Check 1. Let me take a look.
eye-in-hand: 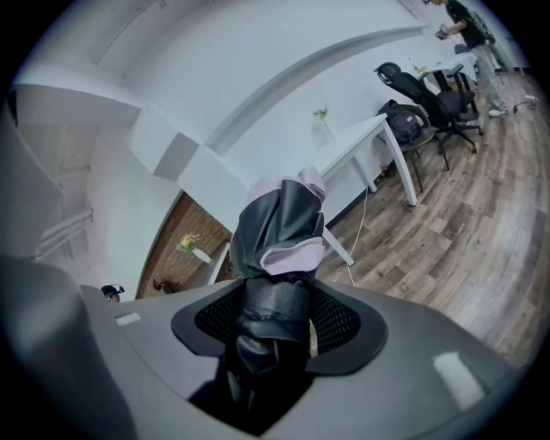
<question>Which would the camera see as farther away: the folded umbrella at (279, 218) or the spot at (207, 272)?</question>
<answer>The spot at (207, 272)</answer>
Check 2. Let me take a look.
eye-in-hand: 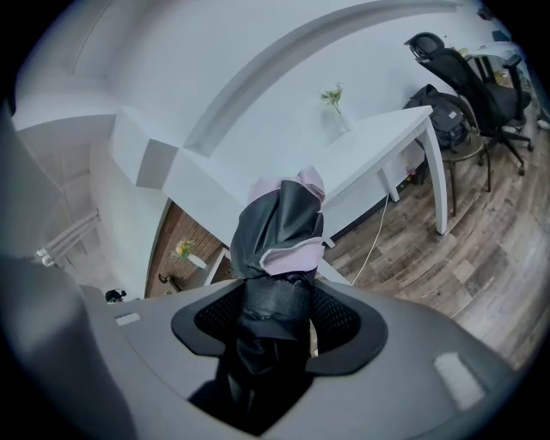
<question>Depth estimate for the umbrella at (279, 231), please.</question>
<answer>4.0 inches</answer>
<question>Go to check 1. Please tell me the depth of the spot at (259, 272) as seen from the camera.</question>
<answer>3.8 inches</answer>
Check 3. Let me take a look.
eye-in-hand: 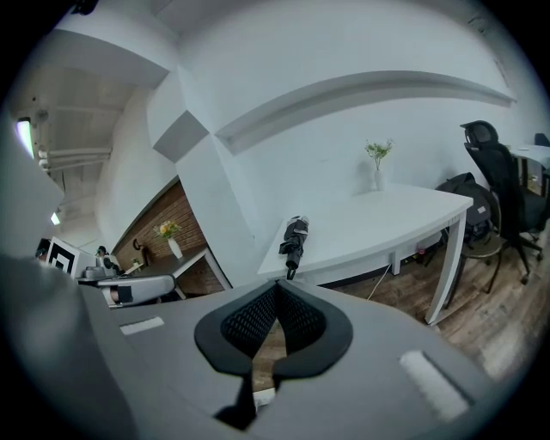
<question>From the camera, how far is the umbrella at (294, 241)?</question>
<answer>15.5 inches</answer>
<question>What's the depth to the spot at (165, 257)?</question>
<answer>56.4 inches</answer>
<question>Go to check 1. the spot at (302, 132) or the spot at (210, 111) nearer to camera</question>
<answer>The spot at (210, 111)</answer>
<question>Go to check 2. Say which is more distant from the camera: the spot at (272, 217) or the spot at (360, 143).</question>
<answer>The spot at (360, 143)</answer>
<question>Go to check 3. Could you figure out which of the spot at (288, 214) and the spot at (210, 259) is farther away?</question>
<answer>The spot at (210, 259)</answer>
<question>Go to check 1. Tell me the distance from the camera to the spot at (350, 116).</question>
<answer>39.4 inches</answer>
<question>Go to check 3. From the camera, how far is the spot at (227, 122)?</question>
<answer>27.1 inches</answer>
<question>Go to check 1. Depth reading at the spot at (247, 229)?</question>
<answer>4.2 inches</answer>
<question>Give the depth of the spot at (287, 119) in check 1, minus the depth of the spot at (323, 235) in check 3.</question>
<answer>21.2 inches</answer>
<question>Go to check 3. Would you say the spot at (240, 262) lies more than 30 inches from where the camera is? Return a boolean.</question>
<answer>True</answer>
